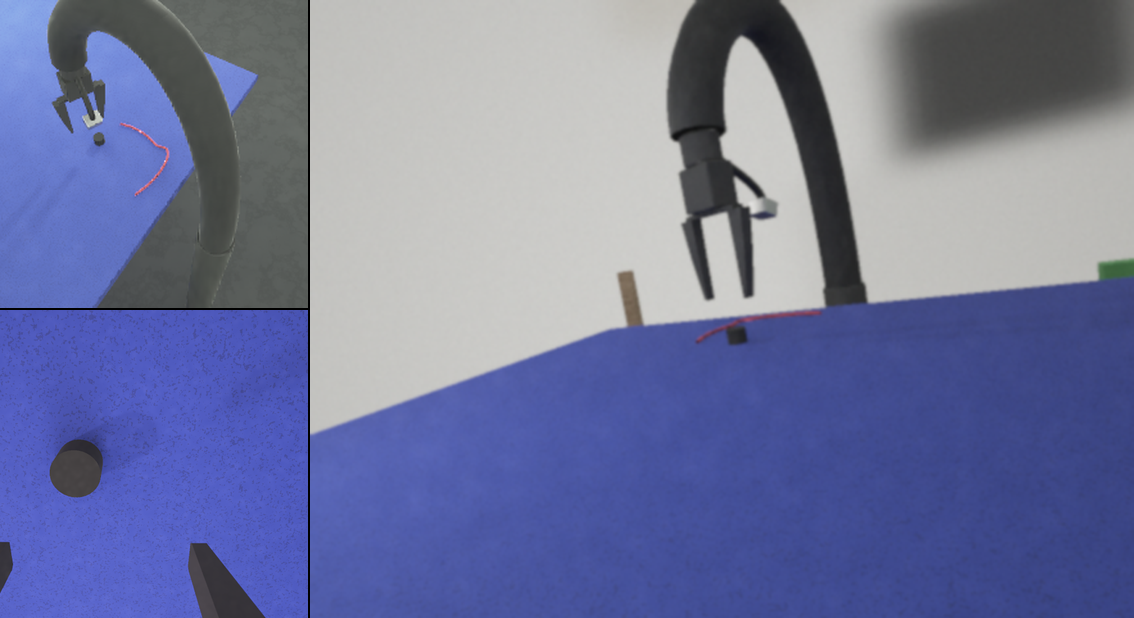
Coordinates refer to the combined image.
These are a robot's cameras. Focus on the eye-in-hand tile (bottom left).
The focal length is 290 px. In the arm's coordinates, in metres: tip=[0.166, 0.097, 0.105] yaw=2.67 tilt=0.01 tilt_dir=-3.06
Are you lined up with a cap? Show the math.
Cap: at (77, 468)
Going straight down, the gripper lands at: (107, 486)
Offset right in the image ≈ -0.015 m
Offset up in the image ≈ 0.021 m
Image right, in the arm's axes = (cos(yaw), sin(yaw)) = (cos(2.67), sin(2.67)) = (-0.891, 0.454)
Image up, in the arm's axes = (-sin(yaw), cos(yaw)) = (-0.454, -0.891)
Move = offset right × image right + offset up × image up = -0.015 × (-0.891, 0.454) + 0.021 × (-0.454, -0.891) = (0.004, -0.026) m
Target = tip + move = (0.166, 0.097) + (0.004, -0.026) = (0.170, 0.071) m
Distance to move = √(0.004² + (-0.026)²) = 0.026 m
Lined up (within 0.02 m)? 0.026 ≥ 0.02, so no
